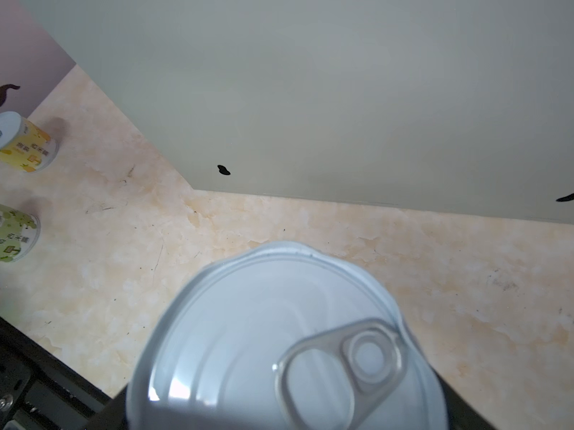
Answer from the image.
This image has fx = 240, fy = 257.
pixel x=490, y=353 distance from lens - 10.8 inches
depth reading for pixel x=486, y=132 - 7.5 inches
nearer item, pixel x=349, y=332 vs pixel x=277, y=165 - Pixel x=349, y=332
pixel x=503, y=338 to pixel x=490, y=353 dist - 0.9 inches
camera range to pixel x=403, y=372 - 2.7 inches
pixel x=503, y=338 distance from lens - 10.9 inches
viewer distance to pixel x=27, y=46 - 19.0 inches
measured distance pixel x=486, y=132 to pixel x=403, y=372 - 7.9 inches
